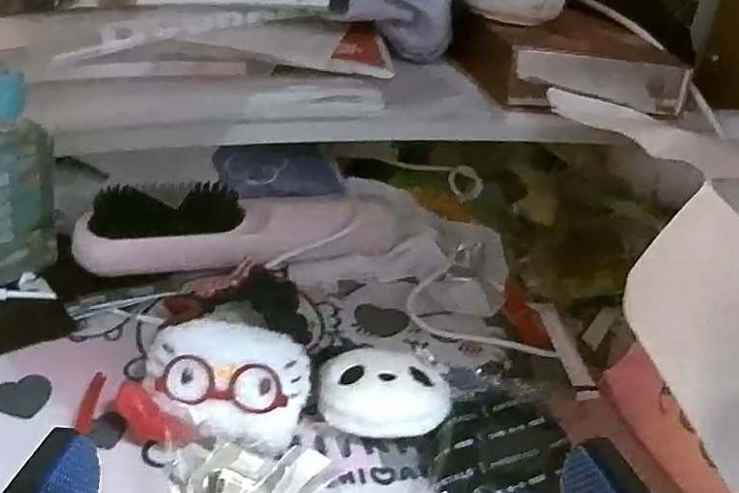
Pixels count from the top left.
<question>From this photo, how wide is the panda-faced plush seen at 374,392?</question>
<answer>1.5 in wide.</answer>
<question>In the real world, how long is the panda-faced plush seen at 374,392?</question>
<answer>It's 2.3 in long.</answer>
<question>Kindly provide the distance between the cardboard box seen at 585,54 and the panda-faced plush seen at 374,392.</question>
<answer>Roughly 11.0 in in a straight line.</answer>
